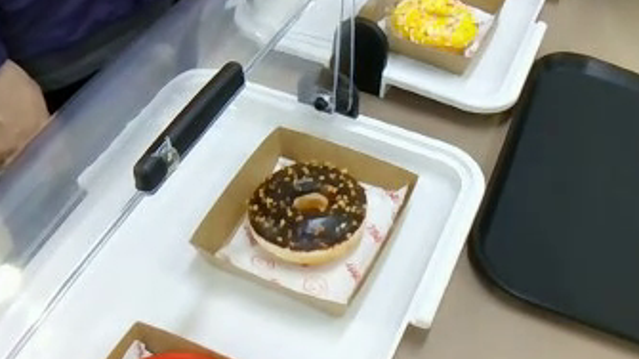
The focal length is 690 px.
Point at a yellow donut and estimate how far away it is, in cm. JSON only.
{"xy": [430, 20], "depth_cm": 69.9}
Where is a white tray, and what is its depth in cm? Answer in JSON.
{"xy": [145, 274], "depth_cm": 51.4}
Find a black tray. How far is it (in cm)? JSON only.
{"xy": [620, 220], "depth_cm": 57.8}
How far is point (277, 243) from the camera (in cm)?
50.5
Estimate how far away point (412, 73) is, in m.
0.680
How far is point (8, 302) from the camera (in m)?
0.295
